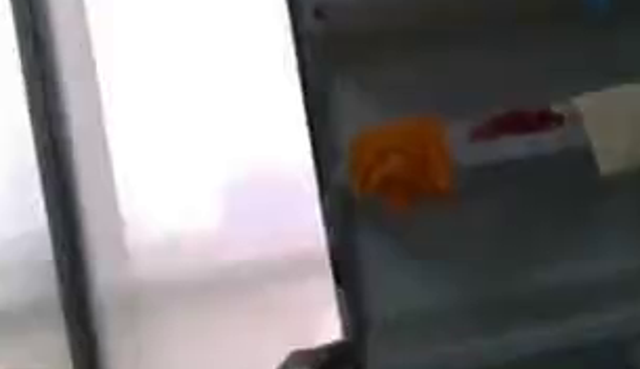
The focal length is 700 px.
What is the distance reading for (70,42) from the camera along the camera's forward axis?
1898 mm

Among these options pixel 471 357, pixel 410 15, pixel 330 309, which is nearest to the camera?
pixel 471 357

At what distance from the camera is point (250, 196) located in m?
1.83

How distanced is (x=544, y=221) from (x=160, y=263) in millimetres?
968

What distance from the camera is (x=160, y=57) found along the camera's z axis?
1874 mm

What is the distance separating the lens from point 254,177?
1836 millimetres

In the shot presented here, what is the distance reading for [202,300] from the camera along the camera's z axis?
1.84 metres

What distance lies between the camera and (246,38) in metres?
1.85

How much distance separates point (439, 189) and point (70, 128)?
3.546 feet

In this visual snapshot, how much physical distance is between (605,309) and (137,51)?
131.4cm

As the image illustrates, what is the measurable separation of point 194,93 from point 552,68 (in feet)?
2.98

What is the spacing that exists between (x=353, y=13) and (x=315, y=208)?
584 millimetres

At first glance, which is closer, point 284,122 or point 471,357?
point 471,357

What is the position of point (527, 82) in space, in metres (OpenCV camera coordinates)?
(0.499, -0.245, 1.608)

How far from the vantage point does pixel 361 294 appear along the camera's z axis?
1.58 meters

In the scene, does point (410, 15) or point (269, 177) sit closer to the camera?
point (410, 15)

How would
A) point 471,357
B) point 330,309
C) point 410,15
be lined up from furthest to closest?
point 330,309
point 410,15
point 471,357

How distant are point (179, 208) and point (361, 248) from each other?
52.6 cm

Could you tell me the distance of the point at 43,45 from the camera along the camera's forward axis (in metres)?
1.90

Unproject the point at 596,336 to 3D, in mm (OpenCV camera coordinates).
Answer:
(498, 276, 1182)

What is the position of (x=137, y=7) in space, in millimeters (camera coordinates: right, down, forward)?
(-454, -454, 1886)

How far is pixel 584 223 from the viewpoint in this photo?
156.2 cm
